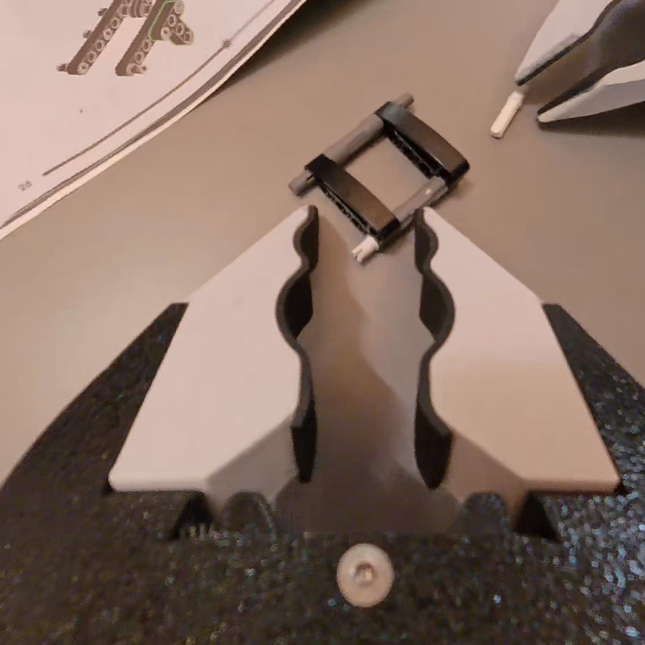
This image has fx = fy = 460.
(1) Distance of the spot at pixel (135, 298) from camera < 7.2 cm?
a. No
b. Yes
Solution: a
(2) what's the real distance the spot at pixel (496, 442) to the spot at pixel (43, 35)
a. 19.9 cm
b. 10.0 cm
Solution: a
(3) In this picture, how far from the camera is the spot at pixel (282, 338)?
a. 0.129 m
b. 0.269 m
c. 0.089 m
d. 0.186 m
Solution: c
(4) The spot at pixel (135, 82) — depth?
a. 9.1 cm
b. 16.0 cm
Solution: b
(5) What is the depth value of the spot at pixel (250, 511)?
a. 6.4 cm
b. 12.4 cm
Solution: a
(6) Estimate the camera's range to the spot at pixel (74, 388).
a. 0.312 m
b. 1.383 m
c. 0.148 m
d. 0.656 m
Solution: c
